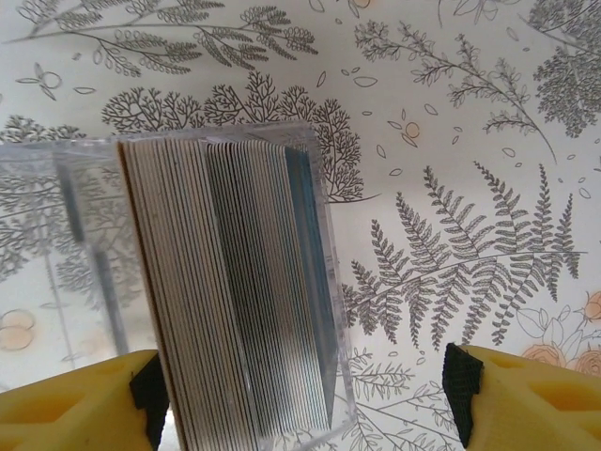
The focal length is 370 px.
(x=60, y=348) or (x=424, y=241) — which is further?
(x=424, y=241)

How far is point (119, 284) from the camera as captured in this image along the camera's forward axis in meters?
0.14

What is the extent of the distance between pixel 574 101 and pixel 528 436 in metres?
0.21

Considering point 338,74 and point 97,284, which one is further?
point 338,74

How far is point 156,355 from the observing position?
0.09 m

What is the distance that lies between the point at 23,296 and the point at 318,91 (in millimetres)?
140

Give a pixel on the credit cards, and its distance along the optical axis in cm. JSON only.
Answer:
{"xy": [225, 282], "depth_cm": 8.5}

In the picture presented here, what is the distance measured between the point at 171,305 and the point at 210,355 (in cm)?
1.5

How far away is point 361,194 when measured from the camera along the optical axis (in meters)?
0.17

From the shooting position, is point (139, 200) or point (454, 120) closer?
point (139, 200)

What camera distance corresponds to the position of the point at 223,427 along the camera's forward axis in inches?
3.43

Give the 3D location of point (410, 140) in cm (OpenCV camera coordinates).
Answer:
(5.1, -4.0, 17.3)

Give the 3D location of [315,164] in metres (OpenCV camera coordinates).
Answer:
(0.006, -0.026, 0.161)

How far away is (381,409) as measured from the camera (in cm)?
17.9

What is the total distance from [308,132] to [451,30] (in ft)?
0.29

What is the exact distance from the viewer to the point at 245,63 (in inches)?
5.87

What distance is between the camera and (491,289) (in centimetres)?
19.4

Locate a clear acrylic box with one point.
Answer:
(56, 235)

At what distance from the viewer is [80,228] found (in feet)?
0.45
